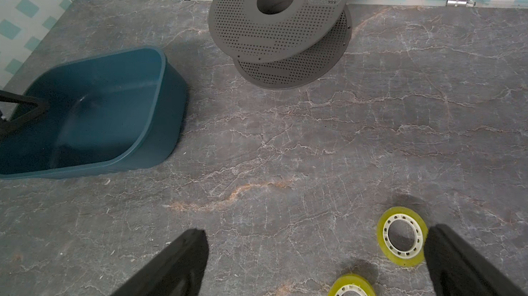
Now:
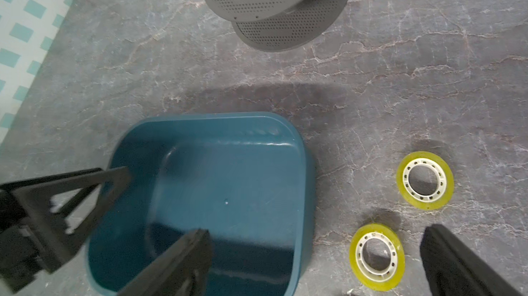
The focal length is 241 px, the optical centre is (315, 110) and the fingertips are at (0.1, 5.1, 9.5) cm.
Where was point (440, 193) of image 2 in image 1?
[416, 250]
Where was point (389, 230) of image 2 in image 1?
[366, 283]
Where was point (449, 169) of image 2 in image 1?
[425, 227]
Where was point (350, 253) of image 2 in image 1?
out of view
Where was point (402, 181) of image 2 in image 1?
[381, 234]
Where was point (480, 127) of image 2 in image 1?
[455, 188]
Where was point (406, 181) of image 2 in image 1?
[385, 235]
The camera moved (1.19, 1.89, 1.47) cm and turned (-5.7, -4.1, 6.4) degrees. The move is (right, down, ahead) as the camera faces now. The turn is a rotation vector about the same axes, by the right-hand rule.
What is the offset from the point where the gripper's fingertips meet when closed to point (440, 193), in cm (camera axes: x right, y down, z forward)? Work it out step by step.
Match in image 1: (416, 250)
Lens distortion: small, but non-square pixels can throw off triangulation
Estimated depth ≈ 21.4 cm
Right of the camera ≈ 11.0 cm
Down from the camera ≈ 6.9 cm
From the fingertips = (right, down, depth) - fingertips = (11.0, 6.9, 21.4) - (0.1, 5.1, 9.5) = (10.9, 1.8, 11.9) cm
Between the fingers? no
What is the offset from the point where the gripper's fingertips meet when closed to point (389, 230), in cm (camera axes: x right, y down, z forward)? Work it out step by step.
Match in image 1: (366, 283)
Lens distortion: small, but non-square pixels can throw off triangulation
Estimated depth ≈ 21.5 cm
Right of the camera ≈ 6.6 cm
Down from the camera ≈ 10.0 cm
From the fingertips = (right, down, depth) - fingertips = (6.6, 10.0, 21.5) - (0.1, 5.1, 9.5) = (6.5, 4.9, 12.0) cm
Between the fingers? no
